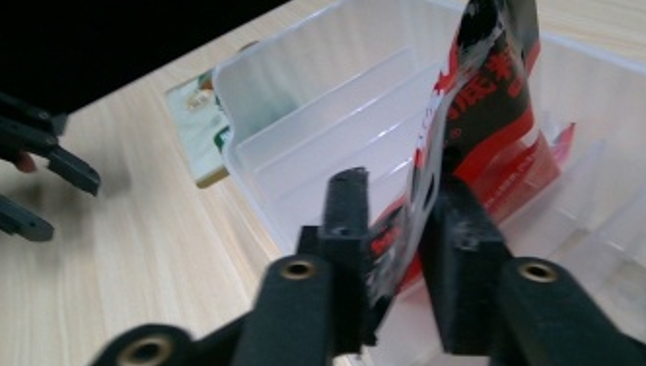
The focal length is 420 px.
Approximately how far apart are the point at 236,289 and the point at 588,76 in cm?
21.0

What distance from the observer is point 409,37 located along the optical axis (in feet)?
0.863

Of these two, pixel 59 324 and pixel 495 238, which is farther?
pixel 59 324

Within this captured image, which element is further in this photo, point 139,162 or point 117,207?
point 139,162

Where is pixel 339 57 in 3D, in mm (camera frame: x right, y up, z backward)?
(11, 84, -281)

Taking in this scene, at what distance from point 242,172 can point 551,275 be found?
0.658 feet

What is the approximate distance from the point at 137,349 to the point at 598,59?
0.179 metres

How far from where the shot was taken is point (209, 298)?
0.834ft

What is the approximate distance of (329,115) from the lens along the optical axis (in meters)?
0.251

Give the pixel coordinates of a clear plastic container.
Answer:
(279, 63)

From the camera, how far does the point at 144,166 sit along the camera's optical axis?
37.3 centimetres

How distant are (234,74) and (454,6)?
0.131 metres

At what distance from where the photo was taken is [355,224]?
0.077m

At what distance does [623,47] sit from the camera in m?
0.294

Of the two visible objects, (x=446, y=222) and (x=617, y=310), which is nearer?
(x=446, y=222)

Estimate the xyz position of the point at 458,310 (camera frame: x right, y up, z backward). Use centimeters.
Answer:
(2.4, -2.2, -7.4)

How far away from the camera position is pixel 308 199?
0.685 ft

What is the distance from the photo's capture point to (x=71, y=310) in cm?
28.3
